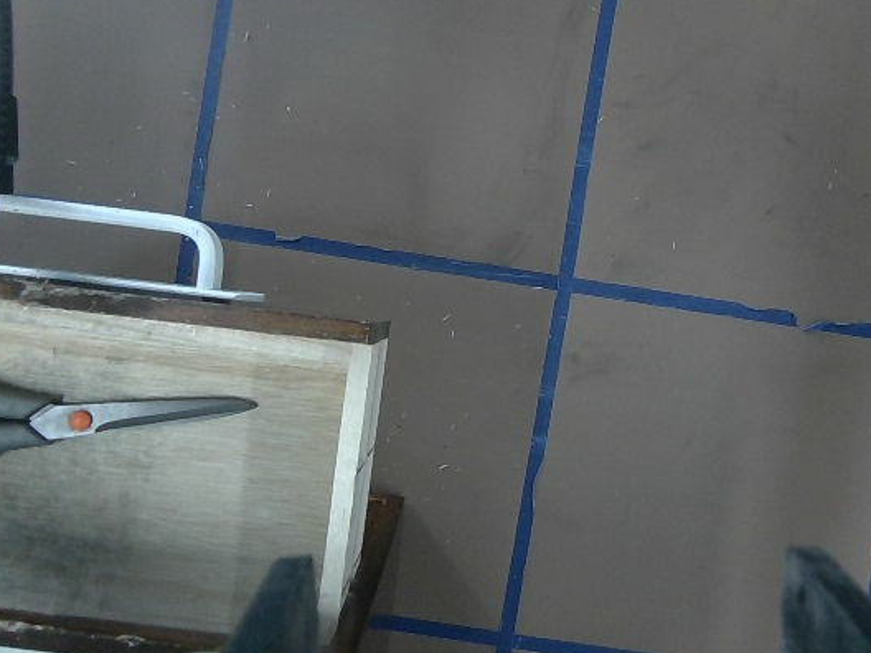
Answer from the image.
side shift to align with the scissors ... Left 8.5 in.
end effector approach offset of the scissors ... 6.1 in.
